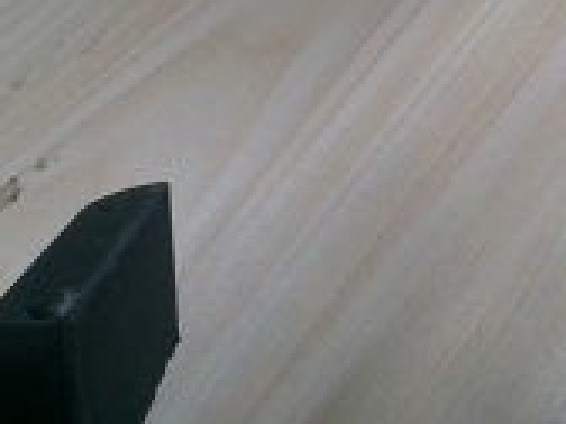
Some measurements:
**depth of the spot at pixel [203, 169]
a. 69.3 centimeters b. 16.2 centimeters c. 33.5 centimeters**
b

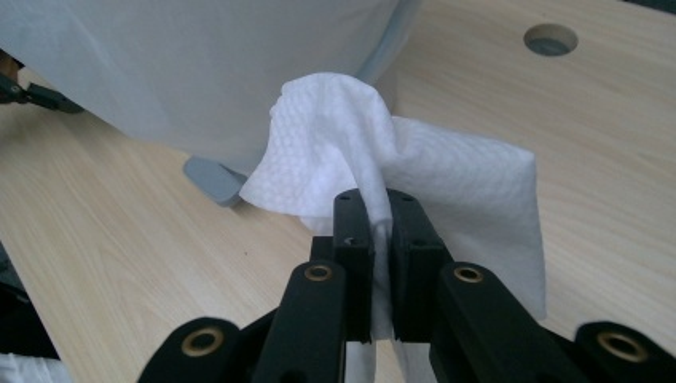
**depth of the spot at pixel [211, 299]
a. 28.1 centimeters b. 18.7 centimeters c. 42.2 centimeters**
a

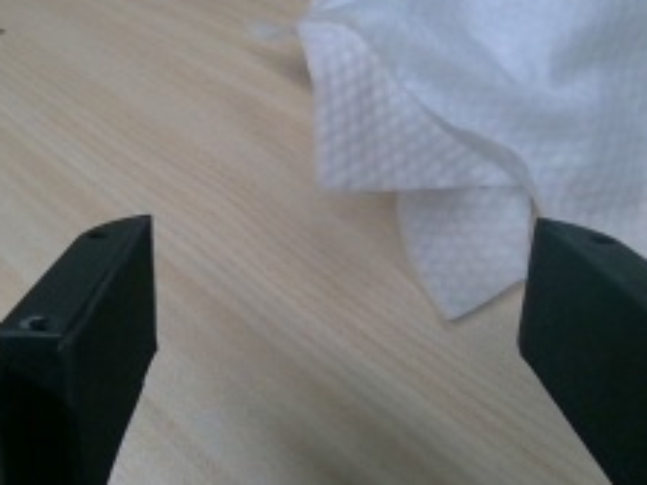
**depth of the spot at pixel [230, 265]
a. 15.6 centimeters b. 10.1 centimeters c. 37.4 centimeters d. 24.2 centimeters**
a

